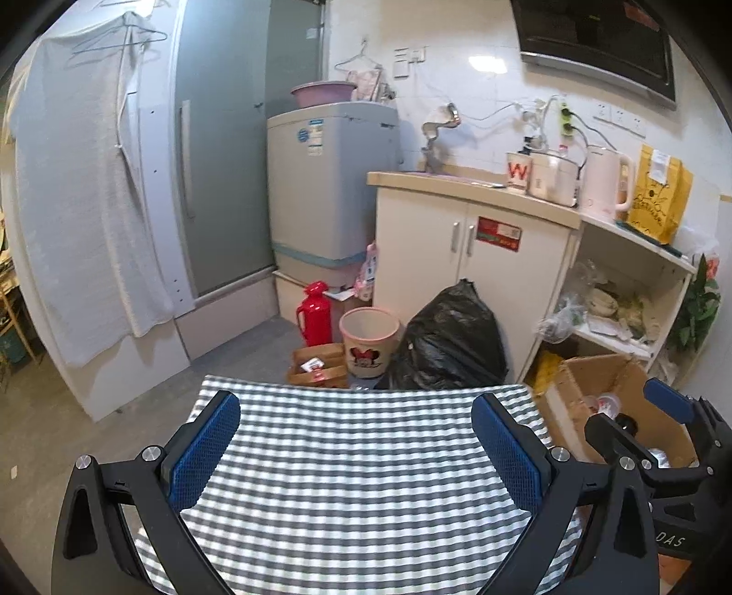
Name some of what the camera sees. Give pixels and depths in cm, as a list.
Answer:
- table [366,481]: 31.2 cm

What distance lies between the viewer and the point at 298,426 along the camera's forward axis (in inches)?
15.07

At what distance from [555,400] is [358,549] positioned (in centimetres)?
35.1

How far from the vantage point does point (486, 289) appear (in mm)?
867

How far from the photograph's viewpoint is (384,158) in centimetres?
108.2

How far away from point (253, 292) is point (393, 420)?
1.19 metres

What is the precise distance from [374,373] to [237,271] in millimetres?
816

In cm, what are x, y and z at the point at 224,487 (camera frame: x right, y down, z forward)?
(-16.9, 22.3, 28.6)

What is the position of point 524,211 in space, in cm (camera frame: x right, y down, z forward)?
(48.6, -29.4, 66.6)

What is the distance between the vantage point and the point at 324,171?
0.95 meters

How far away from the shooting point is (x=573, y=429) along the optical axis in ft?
0.93

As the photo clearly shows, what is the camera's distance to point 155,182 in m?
0.80

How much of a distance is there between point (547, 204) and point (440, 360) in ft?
1.92

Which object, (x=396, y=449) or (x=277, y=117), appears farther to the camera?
(x=277, y=117)

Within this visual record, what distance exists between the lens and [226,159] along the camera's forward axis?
1014 mm

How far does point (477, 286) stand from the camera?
0.88 meters

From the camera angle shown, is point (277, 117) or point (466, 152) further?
point (466, 152)

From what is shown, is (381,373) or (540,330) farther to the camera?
(381,373)
